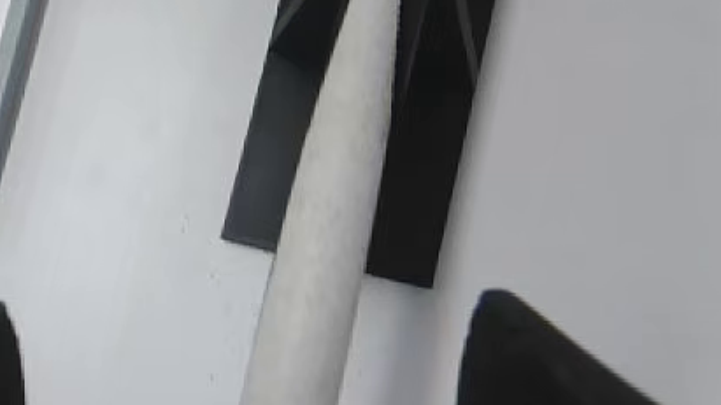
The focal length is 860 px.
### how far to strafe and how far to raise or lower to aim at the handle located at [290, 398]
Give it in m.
It needs 0.009 meters right and 0.032 meters down.

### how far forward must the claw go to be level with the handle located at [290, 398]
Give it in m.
Around 0.034 meters forward.

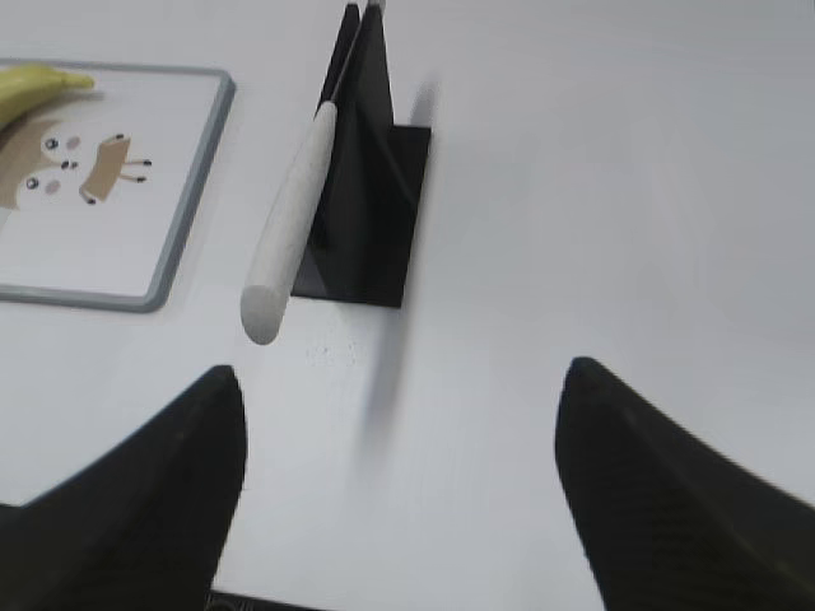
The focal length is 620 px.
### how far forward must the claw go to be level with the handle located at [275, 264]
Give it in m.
Around 0.151 meters forward.

